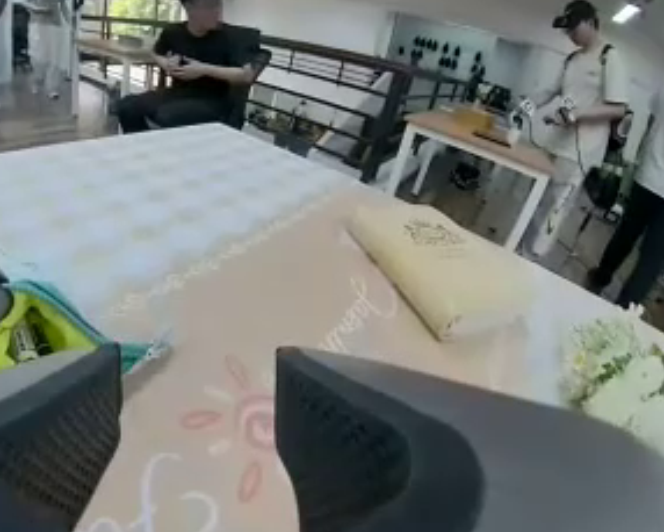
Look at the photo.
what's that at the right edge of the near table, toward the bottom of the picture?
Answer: a bunch of white flowers
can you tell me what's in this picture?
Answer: a gripper is reaching over a table with a patterned cloth, a folded cream-coloured package, an open teal and lime pouch and some white flowers, with people and another table in the background.
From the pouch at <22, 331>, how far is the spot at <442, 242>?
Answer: 47.5 cm
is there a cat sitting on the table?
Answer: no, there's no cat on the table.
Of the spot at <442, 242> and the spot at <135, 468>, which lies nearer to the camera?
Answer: the spot at <135, 468>
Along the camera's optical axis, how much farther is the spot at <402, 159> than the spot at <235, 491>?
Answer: 177.5 cm
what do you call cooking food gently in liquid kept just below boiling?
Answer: simmering
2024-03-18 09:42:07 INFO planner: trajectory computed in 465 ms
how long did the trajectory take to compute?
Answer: 465 ms
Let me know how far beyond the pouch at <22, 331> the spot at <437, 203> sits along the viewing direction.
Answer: 301.8 cm
